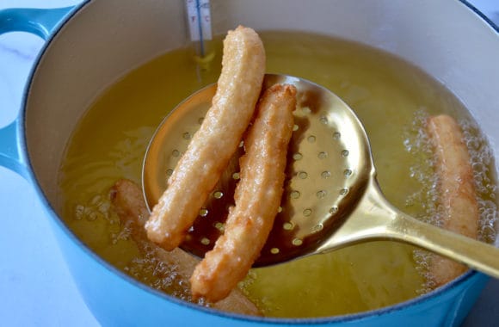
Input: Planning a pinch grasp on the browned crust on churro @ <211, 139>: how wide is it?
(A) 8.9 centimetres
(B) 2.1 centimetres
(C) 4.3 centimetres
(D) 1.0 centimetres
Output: B
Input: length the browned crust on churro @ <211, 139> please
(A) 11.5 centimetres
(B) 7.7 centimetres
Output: A
